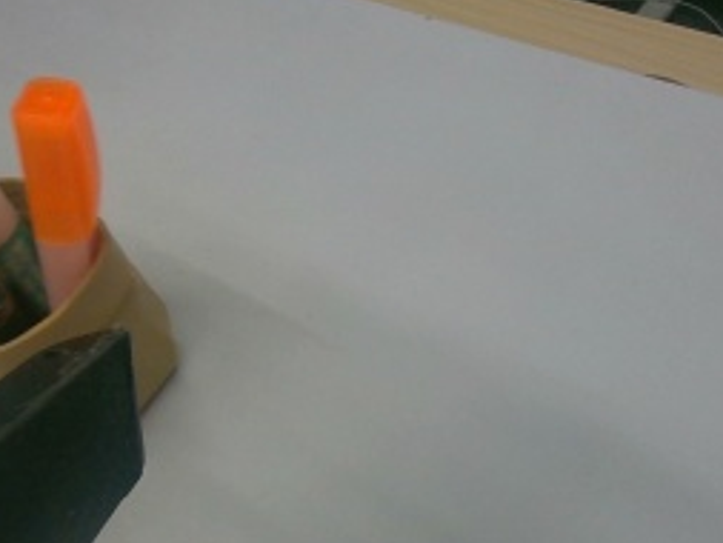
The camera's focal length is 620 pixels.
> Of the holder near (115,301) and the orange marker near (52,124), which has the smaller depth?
orange marker
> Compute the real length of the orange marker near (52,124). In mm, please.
58
